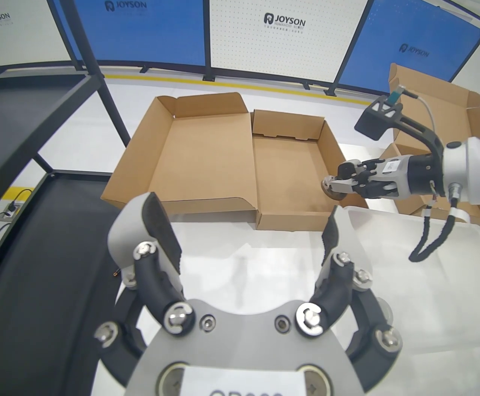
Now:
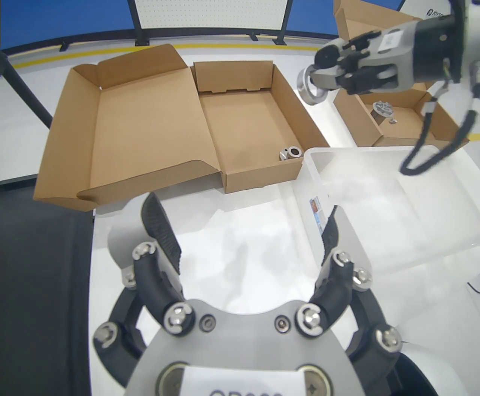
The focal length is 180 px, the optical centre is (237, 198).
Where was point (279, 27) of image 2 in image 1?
[331, 80]
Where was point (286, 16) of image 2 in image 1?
[340, 72]
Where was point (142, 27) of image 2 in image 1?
[212, 65]
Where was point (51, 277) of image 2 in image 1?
[83, 265]
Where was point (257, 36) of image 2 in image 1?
[309, 86]
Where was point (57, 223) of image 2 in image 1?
[103, 218]
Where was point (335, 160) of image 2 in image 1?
[373, 221]
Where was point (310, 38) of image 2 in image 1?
[360, 93]
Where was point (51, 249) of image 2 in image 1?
[91, 239]
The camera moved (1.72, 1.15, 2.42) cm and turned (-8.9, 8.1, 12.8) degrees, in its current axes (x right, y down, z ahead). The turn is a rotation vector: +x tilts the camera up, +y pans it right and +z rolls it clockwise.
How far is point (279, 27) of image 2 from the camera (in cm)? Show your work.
In image 1: (331, 80)
Lens distortion: too large to triangulate
Estimated depth ~ 165.1 cm
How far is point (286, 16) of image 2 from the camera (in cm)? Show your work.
In image 1: (340, 72)
Lens distortion: too large to triangulate
Estimated depth ~ 157.9 cm
